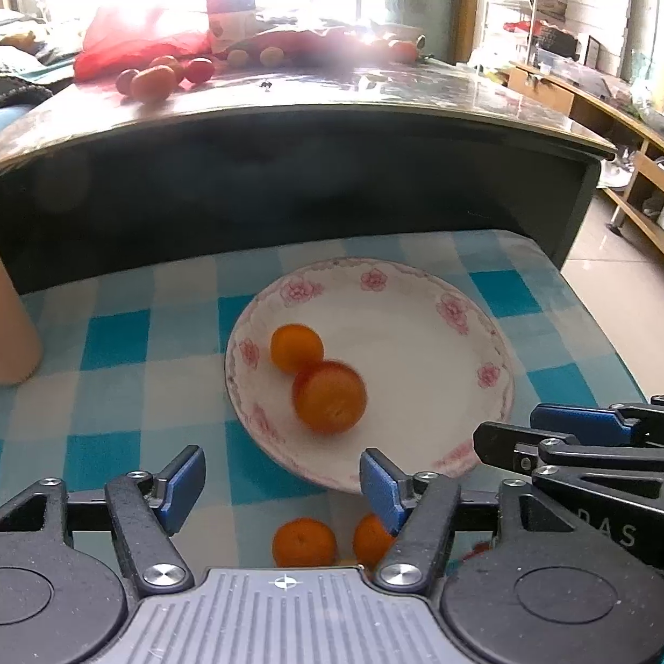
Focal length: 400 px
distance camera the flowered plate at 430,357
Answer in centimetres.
~27.1 cm.
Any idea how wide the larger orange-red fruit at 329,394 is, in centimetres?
~4.1 cm.
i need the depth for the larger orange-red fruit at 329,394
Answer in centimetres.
~21.8 cm.
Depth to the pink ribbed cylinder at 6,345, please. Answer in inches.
~9.6 in.
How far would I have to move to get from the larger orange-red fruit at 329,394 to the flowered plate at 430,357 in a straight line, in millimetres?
~97 mm.
